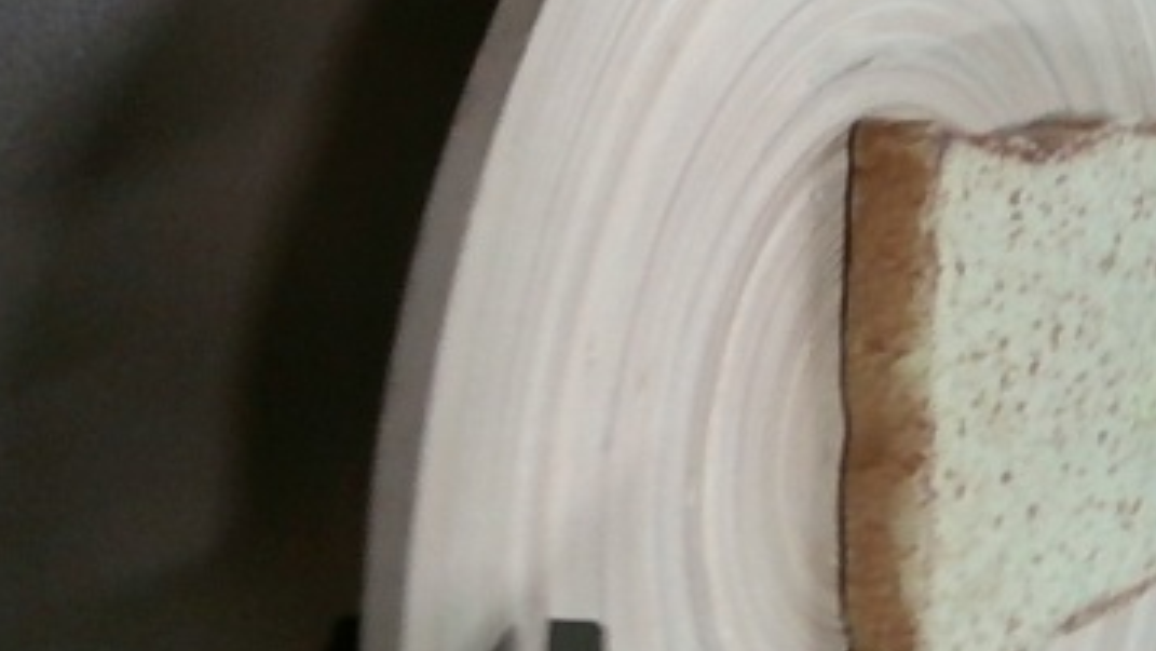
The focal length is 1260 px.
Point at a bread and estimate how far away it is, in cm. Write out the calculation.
Pixel: (1060, 276)
Opposite edges: (1057, 121), (1057, 633)
Apparent size = 633 − 121 = 512 px
Physical size ≈ 10.8 cm
Depth = focal length × physical size / apparent size = 1260 × 10.8 / 512 = 26.6 cm
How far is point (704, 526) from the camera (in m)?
0.207
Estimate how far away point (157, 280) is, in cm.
15.5
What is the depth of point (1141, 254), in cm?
27.3
